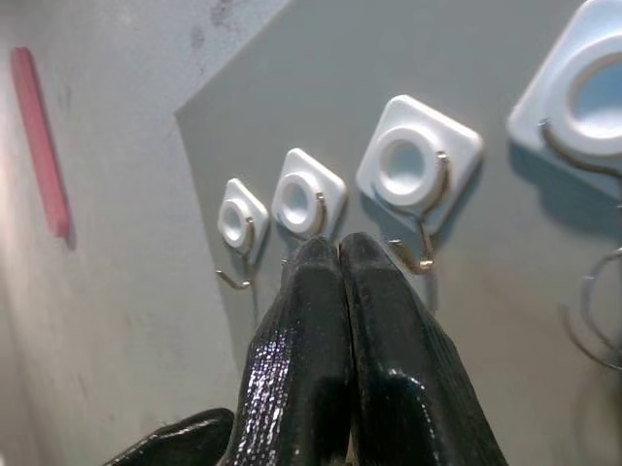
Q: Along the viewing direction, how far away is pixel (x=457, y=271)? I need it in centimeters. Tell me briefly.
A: Roughly 13.5 centimetres.
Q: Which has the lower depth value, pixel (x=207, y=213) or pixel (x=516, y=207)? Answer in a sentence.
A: Pixel (x=516, y=207) is closer.
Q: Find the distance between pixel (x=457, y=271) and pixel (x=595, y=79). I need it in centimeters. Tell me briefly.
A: ~6.8 centimetres
